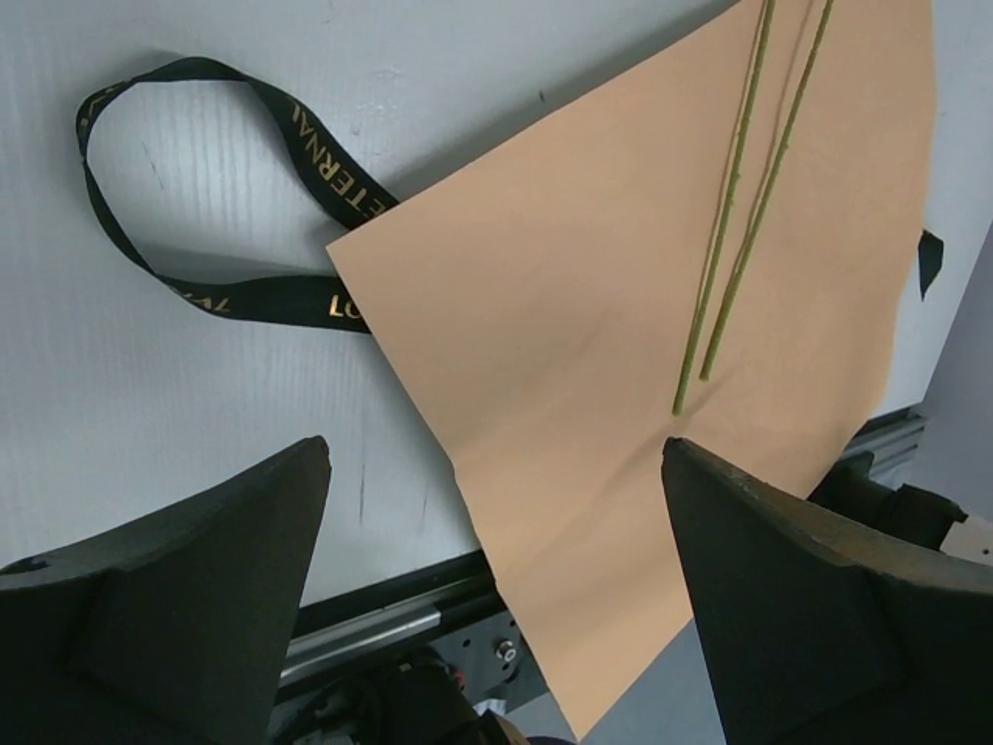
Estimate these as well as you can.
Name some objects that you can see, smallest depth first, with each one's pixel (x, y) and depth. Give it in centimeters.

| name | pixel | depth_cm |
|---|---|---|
| black ribbon | [349, 194] | 25.9 |
| peach paper sheet | [536, 303] | 33.7 |
| green stick | [733, 287] | 46.4 |
| black ribbon | [931, 247] | 69.3 |

